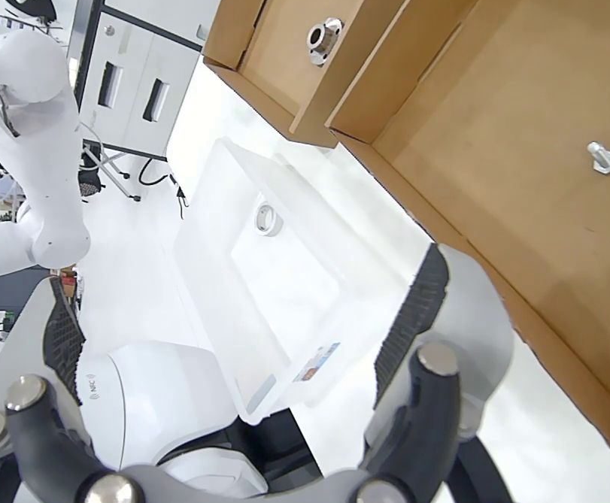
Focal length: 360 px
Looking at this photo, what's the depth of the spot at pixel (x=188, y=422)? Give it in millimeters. 479
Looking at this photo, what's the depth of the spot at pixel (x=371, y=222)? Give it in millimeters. 397
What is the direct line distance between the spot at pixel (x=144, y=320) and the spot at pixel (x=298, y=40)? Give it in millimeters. 2423
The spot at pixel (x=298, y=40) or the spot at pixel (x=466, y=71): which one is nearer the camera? spot at pixel (x=466, y=71)
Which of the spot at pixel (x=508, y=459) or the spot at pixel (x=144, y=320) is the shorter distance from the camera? spot at pixel (x=508, y=459)
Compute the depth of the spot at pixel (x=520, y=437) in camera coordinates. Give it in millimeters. 277
